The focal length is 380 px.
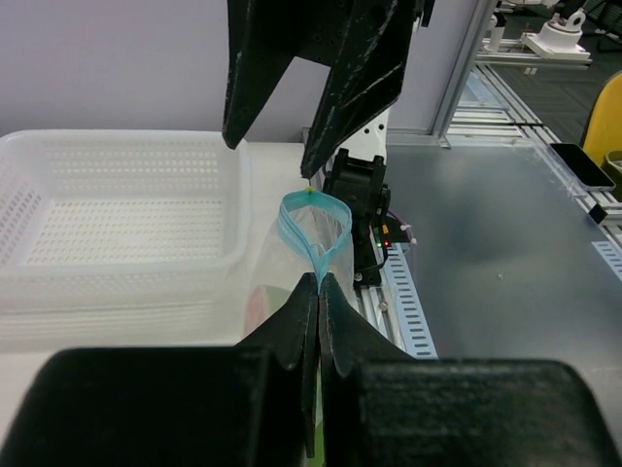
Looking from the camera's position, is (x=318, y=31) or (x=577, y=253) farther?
(x=577, y=253)

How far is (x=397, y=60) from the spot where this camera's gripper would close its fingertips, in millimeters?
132

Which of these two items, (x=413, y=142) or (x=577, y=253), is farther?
(x=413, y=142)

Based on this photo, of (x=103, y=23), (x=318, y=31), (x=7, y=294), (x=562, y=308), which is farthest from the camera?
(x=103, y=23)

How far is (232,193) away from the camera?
1.963 feet

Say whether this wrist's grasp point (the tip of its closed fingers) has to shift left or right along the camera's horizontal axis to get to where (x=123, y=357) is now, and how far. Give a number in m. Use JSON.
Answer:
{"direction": "left", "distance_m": 0.019}

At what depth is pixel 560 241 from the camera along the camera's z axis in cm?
63.9

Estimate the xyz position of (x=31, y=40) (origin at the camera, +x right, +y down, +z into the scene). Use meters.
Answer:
(-0.466, -0.317, 0.615)

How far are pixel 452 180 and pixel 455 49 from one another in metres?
0.25

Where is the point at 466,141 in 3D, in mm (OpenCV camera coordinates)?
(330, -202, 825)

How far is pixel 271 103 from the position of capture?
2.457ft

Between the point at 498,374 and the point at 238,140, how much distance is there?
0.20 metres

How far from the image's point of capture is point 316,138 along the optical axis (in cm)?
18.9

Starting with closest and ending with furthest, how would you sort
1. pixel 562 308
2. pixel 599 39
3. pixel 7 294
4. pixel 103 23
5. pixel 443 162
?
pixel 7 294
pixel 562 308
pixel 103 23
pixel 443 162
pixel 599 39

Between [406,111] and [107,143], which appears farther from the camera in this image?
[406,111]

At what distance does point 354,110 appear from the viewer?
203mm

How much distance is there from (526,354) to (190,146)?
0.55m

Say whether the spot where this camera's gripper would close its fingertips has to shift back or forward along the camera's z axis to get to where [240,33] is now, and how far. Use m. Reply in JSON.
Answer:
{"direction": "forward", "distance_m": 0.039}

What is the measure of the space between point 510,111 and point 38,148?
98.9 cm

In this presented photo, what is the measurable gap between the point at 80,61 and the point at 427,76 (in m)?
0.64

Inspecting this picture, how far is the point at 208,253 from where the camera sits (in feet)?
1.81

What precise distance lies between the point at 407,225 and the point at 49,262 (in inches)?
20.89

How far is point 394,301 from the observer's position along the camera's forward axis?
528 millimetres

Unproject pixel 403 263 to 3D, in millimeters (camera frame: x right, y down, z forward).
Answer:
(133, 44, 577)

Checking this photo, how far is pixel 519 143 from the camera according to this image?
2.760 ft

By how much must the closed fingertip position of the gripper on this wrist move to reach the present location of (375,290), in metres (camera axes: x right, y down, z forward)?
(0.083, 0.060, 0.388)

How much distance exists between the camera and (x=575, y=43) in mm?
1129
